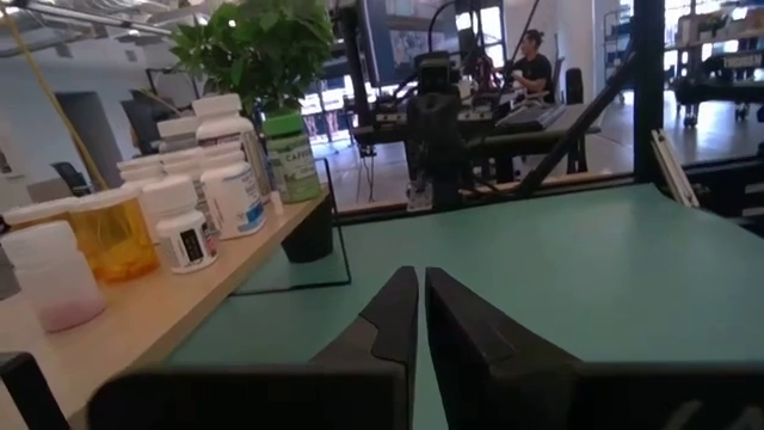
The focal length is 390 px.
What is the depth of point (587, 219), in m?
0.603
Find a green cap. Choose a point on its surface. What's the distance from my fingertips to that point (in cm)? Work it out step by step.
Where the fingertips would meet: pixel (421, 286), depth ≈ 11.0 cm
Green cap: pixel (282, 124), depth ≈ 41.9 cm
Forward = object depth - fingertip depth = 41.9 - 11.0 = 30.9 cm
Right of the fingertips ≈ -12.2 cm
Down from the fingertips ≈ -12.1 cm
Total distance = sqrt(forward^2 + right^2 + down^2) = sqrt(30.9^2 + (-12.2)^2 + (-12.1)^2) = 35.4 cm
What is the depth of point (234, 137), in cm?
42.7
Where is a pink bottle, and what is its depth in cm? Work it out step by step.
Location: (54, 275)
Opposite edges: (30, 227), (76, 325)
Apparent size = sqrt((76 - 30)^2 + (325 - 227)^2) = 108 px
True size ≈ 6.3 cm
Distance = focal length * true size / apparent size = 390 * 6.3 / 108 = 22.8 cm
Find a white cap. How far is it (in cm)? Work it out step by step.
Location: (219, 105)
Opposite edges: (192, 107), (240, 103)
Apparent size = sqrt((240 - 192)^2 + (107 - 103)^2) = 48 px
True size ≈ 5.0 cm
Distance = focal length * true size / apparent size = 390 * 5.0 / 48 = 40.6 cm
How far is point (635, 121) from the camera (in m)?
0.674
